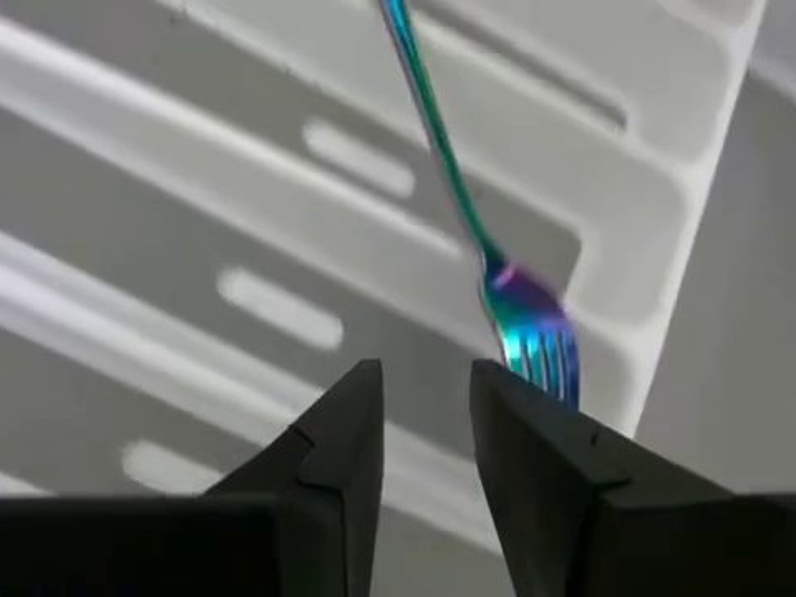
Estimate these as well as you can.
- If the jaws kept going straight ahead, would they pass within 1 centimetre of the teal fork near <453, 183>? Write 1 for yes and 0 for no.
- 0
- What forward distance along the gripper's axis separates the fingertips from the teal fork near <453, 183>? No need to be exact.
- ~12 centimetres
